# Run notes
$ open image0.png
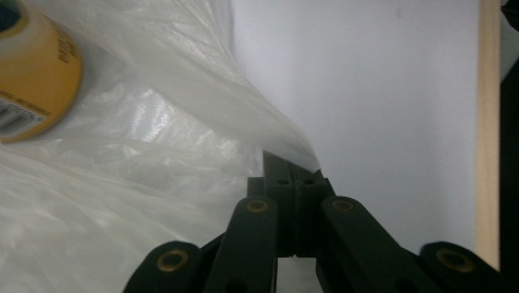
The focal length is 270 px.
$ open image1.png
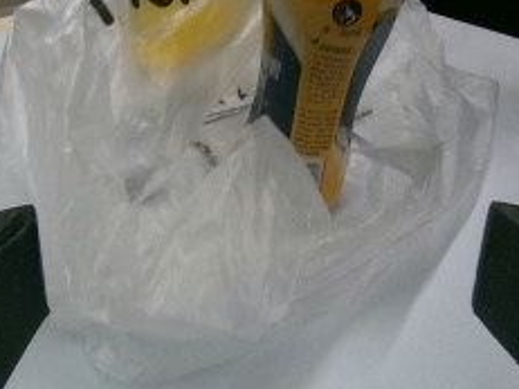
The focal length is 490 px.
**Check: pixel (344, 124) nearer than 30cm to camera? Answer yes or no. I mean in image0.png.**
Yes

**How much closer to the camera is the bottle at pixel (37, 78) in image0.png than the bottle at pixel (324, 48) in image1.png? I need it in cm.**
7.1

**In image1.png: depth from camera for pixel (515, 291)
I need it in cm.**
9.1

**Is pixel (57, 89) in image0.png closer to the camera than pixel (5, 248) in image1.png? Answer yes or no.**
No

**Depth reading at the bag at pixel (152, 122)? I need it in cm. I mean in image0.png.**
15.0

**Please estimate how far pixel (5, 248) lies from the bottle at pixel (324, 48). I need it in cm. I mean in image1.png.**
16.1

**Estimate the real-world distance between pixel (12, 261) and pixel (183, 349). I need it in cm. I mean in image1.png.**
12.3

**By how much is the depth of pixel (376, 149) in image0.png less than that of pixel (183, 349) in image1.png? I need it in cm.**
3.9

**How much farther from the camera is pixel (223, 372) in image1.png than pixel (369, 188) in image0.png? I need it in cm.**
4.6

